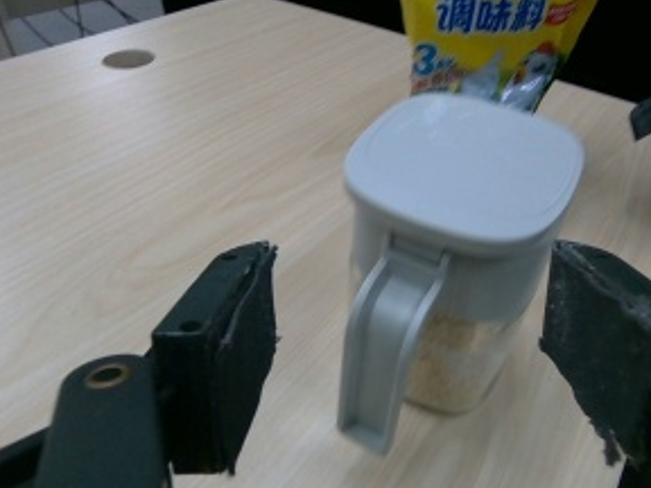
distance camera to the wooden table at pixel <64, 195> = 34.1 cm.
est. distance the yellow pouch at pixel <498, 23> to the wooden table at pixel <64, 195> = 29.7 cm.
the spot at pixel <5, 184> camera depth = 34.9 cm.
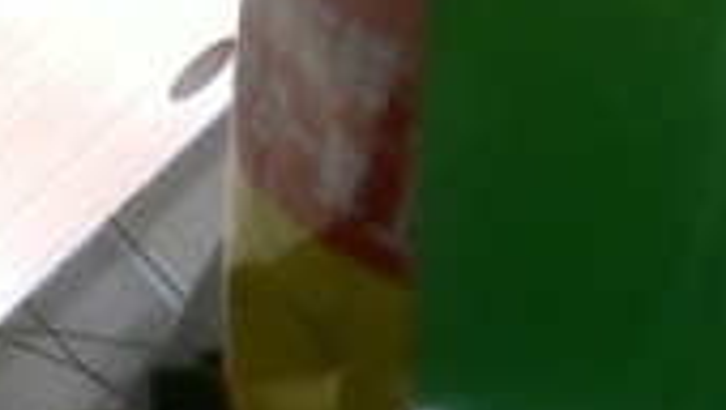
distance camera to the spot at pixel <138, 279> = 254.3 cm.
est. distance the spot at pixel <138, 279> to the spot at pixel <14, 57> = 218.9 cm.
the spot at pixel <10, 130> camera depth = 48.2 cm.
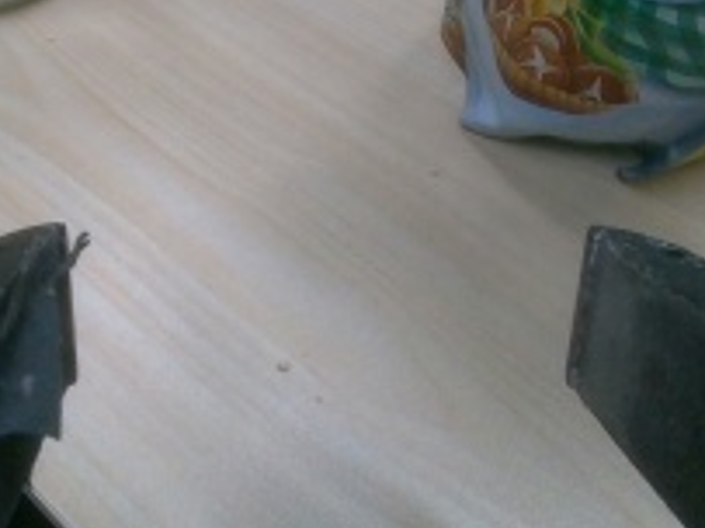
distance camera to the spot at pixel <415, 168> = 18.5 cm.
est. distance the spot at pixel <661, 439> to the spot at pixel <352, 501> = 6.5 cm.
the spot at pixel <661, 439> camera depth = 8.9 cm.
